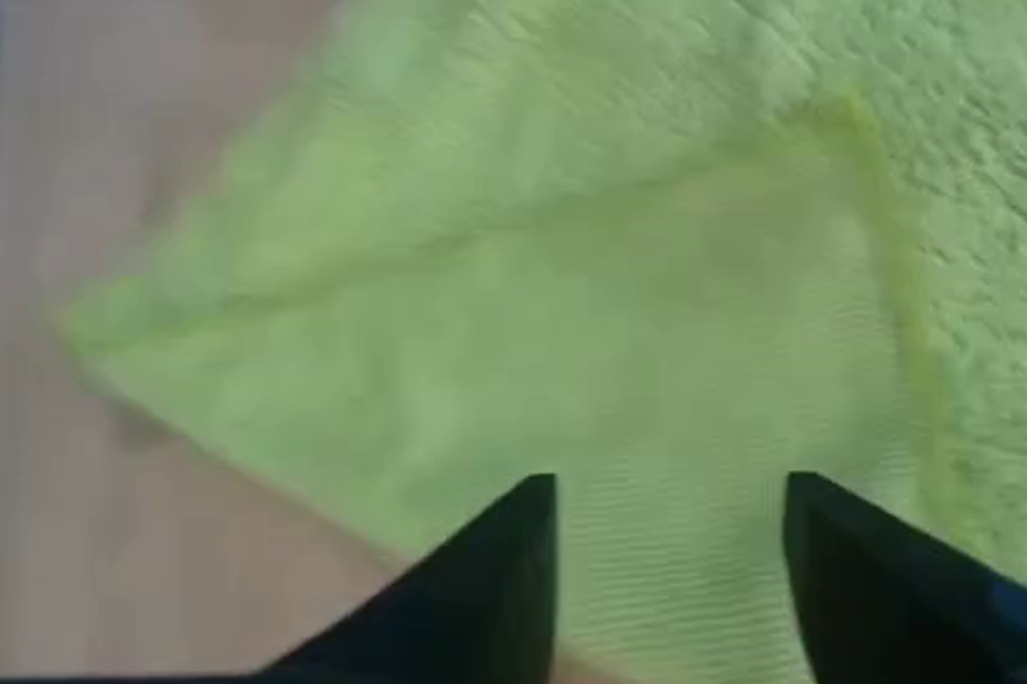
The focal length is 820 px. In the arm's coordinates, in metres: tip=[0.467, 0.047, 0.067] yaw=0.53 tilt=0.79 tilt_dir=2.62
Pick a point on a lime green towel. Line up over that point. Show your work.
Lime green towel: pixel (542, 254)
Where the gripper would land: (797, 549)
Offset right in the image ≈ -0.058 m
Offset up in the image ≈ 0.076 m
Image right, in the arm's axes = (cos(yaw), sin(yaw)) = (cos(0.53), sin(0.53)) = (0.863, 0.506)
Image up, in the arm's axes = (-sin(yaw), cos(yaw)) = (-0.506, 0.863)
Move = offset right · image right + offset up · image up = -0.058 · (0.863, 0.506) + 0.076 · (-0.506, 0.863) = (-0.089, 0.036) m
New position = tip + move = (0.467, 0.047) + (-0.089, 0.036) = (0.378, 0.083) m
Distance to move = √((-0.089)² + 0.036²) = 0.096 m
Lined up before the move (within 0.02 m)? 0.096 ≥ 0.02, so no
